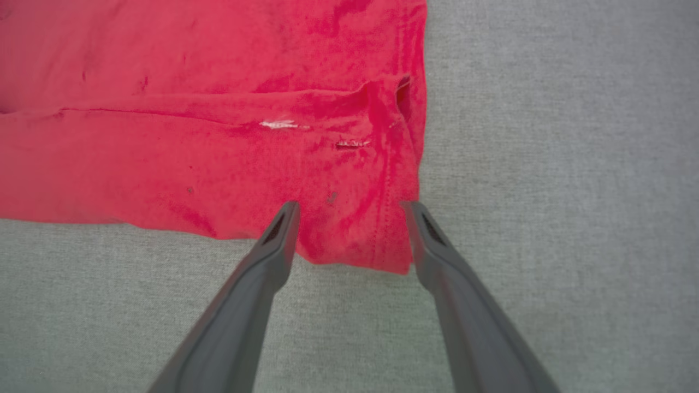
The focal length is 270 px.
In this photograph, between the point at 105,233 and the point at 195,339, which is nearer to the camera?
the point at 195,339

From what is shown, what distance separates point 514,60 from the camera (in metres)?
0.156

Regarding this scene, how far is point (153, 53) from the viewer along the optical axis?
173 millimetres

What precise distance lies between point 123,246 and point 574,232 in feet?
0.821

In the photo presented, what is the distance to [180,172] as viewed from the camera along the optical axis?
14.4 centimetres

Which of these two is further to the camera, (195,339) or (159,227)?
(159,227)

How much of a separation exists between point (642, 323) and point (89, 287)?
1.001 feet

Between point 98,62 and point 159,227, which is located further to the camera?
point 98,62

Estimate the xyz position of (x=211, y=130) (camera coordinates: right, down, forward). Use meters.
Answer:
(-0.077, -0.035, 0.150)

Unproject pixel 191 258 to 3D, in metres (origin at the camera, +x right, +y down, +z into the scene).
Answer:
(-0.087, 0.037, 0.148)

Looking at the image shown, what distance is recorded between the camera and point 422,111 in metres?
0.145

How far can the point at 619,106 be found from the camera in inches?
5.82

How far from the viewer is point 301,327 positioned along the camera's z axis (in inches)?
5.49

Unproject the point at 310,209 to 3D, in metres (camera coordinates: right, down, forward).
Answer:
(-0.019, 0.008, 0.137)

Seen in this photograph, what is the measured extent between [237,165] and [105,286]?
10.8cm

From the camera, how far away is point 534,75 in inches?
6.06

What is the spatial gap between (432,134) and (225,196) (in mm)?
117

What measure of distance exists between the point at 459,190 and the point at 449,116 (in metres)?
0.043

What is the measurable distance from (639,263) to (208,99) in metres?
0.250

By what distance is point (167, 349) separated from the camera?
0.144 m

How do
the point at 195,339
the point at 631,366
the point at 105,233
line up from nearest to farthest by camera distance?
1. the point at 195,339
2. the point at 631,366
3. the point at 105,233

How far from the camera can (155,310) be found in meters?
0.147

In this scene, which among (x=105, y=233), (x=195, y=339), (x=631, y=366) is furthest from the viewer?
(x=105, y=233)
